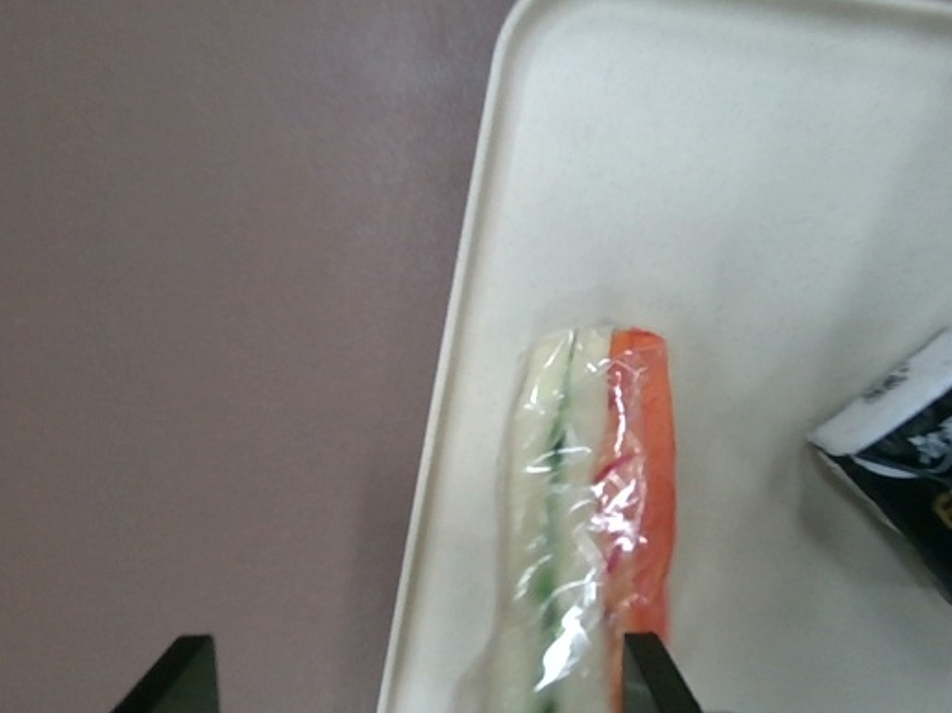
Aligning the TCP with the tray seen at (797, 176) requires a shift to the right.
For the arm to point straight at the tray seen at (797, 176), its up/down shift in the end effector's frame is 11.2 centimetres up.
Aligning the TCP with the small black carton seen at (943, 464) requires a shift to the right.
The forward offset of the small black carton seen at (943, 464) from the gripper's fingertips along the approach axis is 4.7 centimetres.
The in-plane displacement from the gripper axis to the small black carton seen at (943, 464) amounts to 14.1 centimetres right and 2.9 centimetres up.
